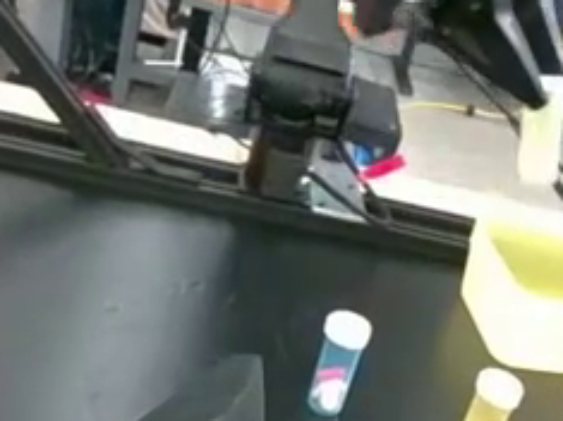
Prompt: i need the depth for the surface at (355, 273)
Response: 62.4cm

Prompt: i need the depth for the surface at (73, 137)
Response: 69.0cm

Prompt: i need the depth for the surface at (535, 362)
Response: 55.4cm

